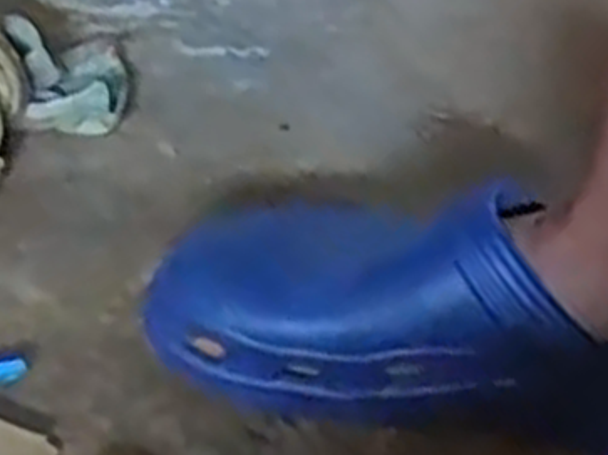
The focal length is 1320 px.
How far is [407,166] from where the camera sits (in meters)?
0.691

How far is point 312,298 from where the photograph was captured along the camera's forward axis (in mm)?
510

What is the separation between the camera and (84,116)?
2.180 feet

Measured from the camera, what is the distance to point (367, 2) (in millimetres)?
838

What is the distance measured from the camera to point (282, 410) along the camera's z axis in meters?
0.513

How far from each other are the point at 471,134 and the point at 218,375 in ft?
0.870

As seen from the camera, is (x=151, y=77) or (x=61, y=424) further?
(x=151, y=77)

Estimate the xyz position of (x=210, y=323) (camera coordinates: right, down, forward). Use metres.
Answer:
(-0.036, 0.037, 0.505)

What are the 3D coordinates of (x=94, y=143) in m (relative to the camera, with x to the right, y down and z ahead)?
(-0.105, -0.043, 0.662)

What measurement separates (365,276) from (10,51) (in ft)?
0.758

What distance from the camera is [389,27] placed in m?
0.807

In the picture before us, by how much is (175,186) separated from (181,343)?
0.158 metres

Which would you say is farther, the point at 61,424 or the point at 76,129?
the point at 76,129

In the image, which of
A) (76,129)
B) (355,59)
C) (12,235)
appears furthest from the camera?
(355,59)

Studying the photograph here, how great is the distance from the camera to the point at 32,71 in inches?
25.82

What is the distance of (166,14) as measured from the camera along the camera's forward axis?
0.783 metres

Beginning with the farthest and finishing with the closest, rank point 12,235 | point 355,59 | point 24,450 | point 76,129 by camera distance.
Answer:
point 355,59
point 76,129
point 12,235
point 24,450

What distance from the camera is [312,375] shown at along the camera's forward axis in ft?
1.674

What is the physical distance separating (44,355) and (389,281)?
0.471 feet

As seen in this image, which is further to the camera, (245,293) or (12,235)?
(12,235)

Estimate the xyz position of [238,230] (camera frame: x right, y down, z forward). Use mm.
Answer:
(-27, 1, 538)

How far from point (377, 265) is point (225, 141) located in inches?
7.74

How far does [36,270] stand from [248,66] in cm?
22.1
